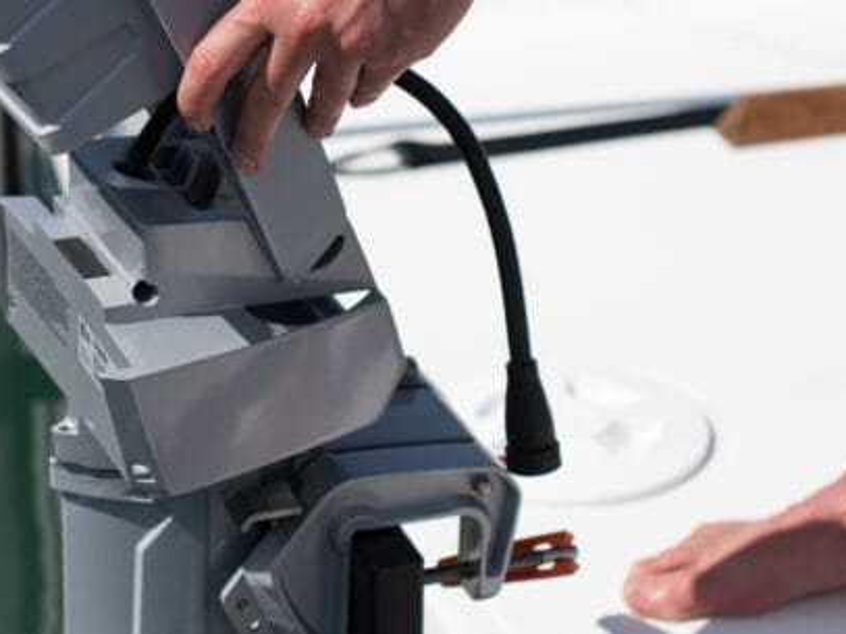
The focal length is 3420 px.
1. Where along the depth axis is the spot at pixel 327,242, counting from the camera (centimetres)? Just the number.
182.4
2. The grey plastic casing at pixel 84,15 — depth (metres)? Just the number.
1.761
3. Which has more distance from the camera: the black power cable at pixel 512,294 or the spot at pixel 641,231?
spot at pixel 641,231
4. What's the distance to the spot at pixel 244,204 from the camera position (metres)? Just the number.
1.801
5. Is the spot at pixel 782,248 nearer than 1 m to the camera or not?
no
